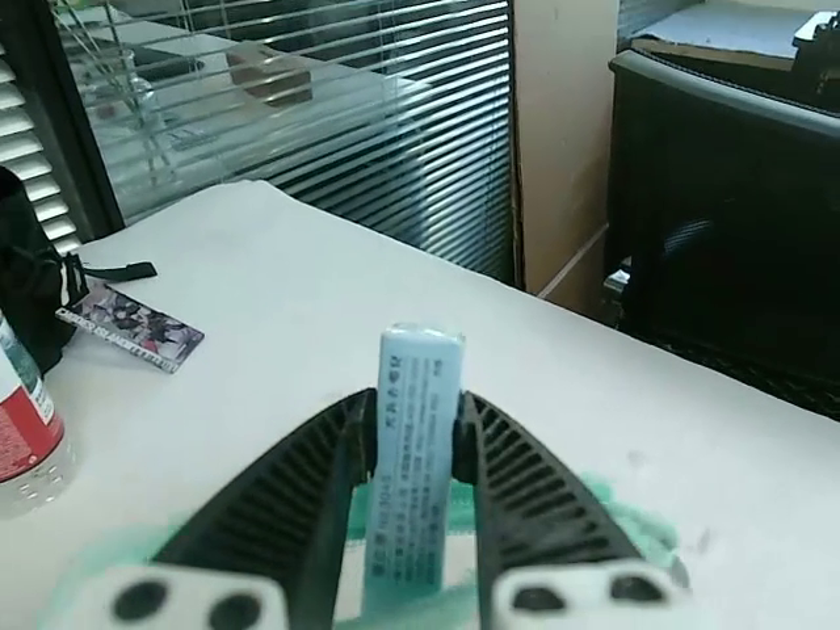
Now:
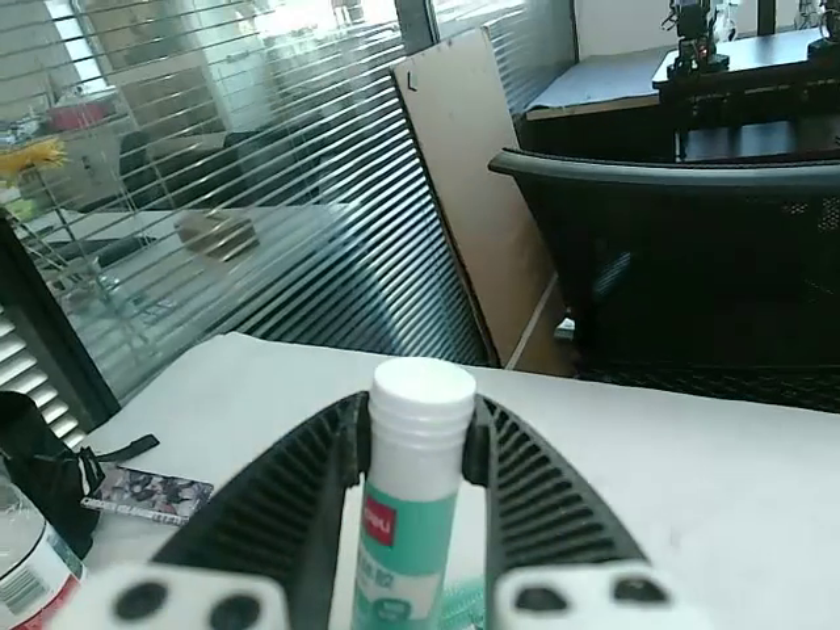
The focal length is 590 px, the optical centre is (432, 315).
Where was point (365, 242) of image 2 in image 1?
[423, 129]
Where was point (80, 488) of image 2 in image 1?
[58, 297]
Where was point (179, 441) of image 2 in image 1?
[178, 277]
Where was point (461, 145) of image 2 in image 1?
[556, 51]
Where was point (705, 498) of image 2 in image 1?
[748, 504]
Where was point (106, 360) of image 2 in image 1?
[120, 172]
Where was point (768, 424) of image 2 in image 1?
[836, 444]
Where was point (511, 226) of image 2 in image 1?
[578, 159]
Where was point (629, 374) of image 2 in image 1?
[672, 347]
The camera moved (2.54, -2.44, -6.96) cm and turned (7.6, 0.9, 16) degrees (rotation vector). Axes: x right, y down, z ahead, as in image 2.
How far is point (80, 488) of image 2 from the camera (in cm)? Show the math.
Same point in image 1: (58, 297)
Lens distortion: small
Without the rotation = (58, 297) rotated by (-7.6, -0.9, -16) degrees = (59, 483)
Disparity in x = 59 - 80 = -21 px
Pixels from centre = 59 - 432 = -373 px
Depth = (focal length · move right - pixels from centre · move ahead) / disparity = (590 · 2.54 - (-373) · (-6.96)) / (-21) = (1498.6 - 2596.08) / (-21) = -1097.48 / (-21) = 52.3 cm
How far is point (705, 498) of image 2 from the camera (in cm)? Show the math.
Same point in image 1: (748, 504)
Lens distortion: small
Without the rotation = (748, 504) rotated by (-7.6, -0.9, -16) degrees = (801, 492)
Disparity in x = 801 - 705 = 96 px
Pixels from centre = 801 - 432 = 369 px
Depth = (focal length · move right - pixels from centre · move ahead) / disparity = (590 · 2.54 - 369 · (-6.96)) / 96 = (1498.6 - (-2568.24)) / 96 = 4066.84 / 96 = 42.4 cm
